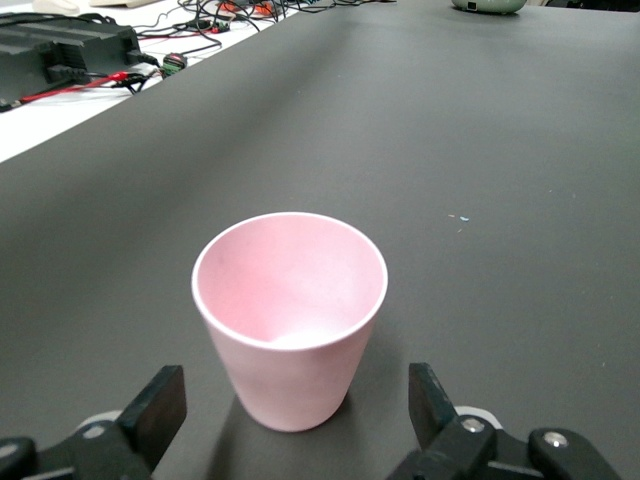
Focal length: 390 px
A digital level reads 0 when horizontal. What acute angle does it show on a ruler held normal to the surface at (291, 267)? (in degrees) 5
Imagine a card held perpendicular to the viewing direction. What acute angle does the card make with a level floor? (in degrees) 52
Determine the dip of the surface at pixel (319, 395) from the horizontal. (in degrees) 80
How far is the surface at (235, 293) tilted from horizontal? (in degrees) 86
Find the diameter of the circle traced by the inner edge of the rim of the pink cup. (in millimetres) 70
